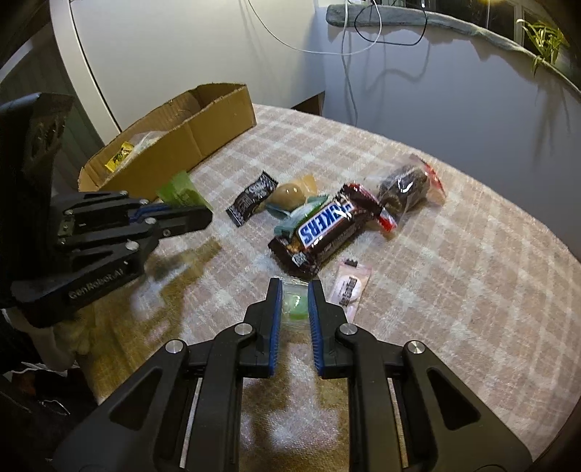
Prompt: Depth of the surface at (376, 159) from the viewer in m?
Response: 0.215 meters.

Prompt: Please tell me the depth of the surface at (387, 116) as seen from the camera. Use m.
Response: 0.588 meters.

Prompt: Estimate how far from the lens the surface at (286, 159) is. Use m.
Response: 0.233 meters.

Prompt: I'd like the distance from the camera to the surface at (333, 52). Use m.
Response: 0.535 meters.

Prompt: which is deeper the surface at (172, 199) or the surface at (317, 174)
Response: The surface at (317, 174).

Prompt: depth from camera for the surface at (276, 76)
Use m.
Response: 0.506 meters.

